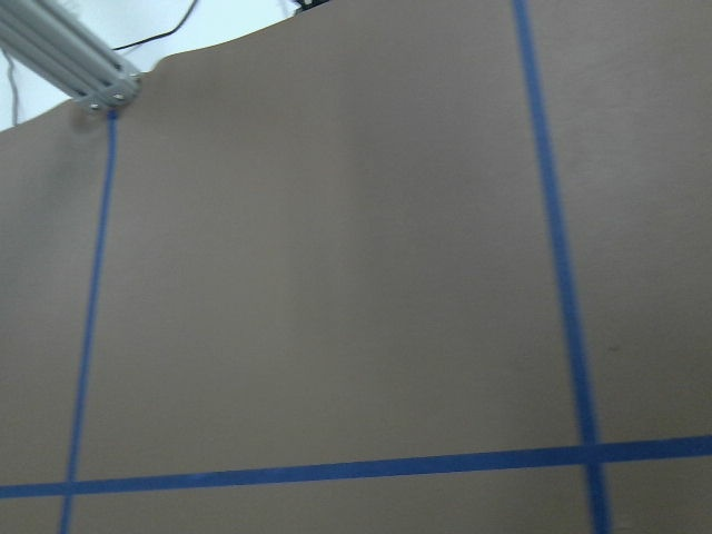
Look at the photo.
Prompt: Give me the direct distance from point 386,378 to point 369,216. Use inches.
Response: 4.5

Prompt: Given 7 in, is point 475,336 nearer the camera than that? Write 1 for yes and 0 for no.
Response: 0

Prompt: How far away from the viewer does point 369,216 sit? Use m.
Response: 0.365

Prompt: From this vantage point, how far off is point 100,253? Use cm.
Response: 42.4

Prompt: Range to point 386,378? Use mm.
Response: 326

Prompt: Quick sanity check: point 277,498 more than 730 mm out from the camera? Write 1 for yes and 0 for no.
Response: 0

